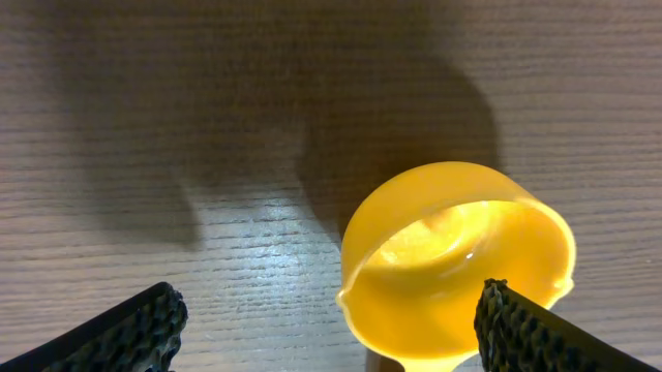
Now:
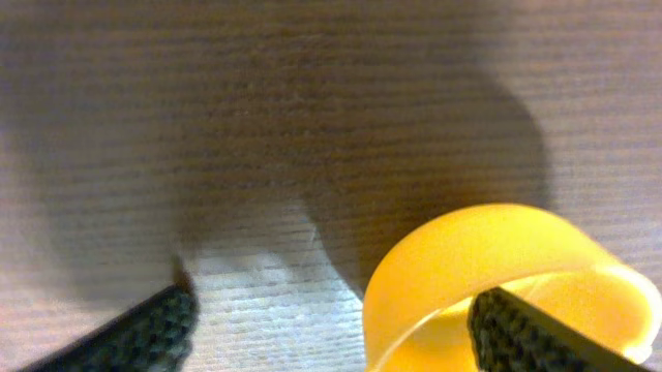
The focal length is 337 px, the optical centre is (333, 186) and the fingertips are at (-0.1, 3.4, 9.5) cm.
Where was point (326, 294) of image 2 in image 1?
[312, 245]
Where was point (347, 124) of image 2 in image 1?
[329, 97]
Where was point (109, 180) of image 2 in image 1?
[135, 139]
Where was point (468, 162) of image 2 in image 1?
[430, 131]
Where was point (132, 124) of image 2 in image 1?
[155, 93]
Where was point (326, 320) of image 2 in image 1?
[312, 270]
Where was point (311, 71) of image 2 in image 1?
[300, 54]
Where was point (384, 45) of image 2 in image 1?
[358, 34]
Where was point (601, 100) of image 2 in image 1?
[539, 81]
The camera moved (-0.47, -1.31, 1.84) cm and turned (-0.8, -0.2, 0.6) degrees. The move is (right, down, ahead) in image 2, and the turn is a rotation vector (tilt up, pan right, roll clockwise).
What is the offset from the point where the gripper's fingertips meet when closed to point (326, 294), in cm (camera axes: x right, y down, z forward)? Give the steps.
In image 1: (312, 245)
Lens distortion: small
Corrected for the turn = (312, 245) rotated by (0.8, 0.2, -0.6) degrees = (314, 240)
Shift in y = 240 − 294 = -54 px
Pixels from centre = 240 − 186 = 54 px
Depth = (focal length × move down − pixels from centre × move ahead) ÷ shift = (337 × (-1.31) − 54 × 1.84) ÷ (-54) = (-441.47 − 99.36) ÷ (-54) = -540.83 ÷ (-54) = 10.0 cm
Right of the camera = (x − centre x) × depth ÷ focal length = (326 − 333) × 10.0 ÷ 337 = -0.2 cm
Down from the camera = (y − centre y) × depth ÷ focal length = (294 − 186) × 10.0 ÷ 337 = 3.2 cm
Offset = (right, down, depth) − fingertips = (-0.2, 3.2, 10.0) − (-0.1, 3.4, 9.5) = (-0.1, -0.2, 0.5) cm
Between the fingers? maybe
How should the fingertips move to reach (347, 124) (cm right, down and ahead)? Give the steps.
In image 1: (329, 97)
Lens distortion: small
Corrected for the turn = (329, 97) rotated by (0.8, 0.2, -0.6) degrees = (329, 92)
Shift in y = 92 − 124 = -32 px
Pixels from centre = 92 − 186 = -94 px
Depth = (focal length × move down − pixels from centre × move ahead) ÷ shift = (337 × (-1.31) − (-94) × 1.84) ÷ (-32) = (-441.47 − (-172.96)) ÷ (-32) = -268.51 ÷ (-32) = 8.4 cm
Right of the camera = (x − centre x) × depth ÷ focal length = (347 − 333) × 8.4 ÷ 337 = 0.3 cm
Down from the camera = (y − centre y) × depth ÷ focal length = (124 − 186) × 8.4 ÷ 337 = -1.5 cm
Offset = (right, down, depth) − fingertips = (0.3, -1.5, 8.4) − (-0.1, 3.4, 9.5) = (0.4, -4.9, -1.1) cm
Between the fingers? no
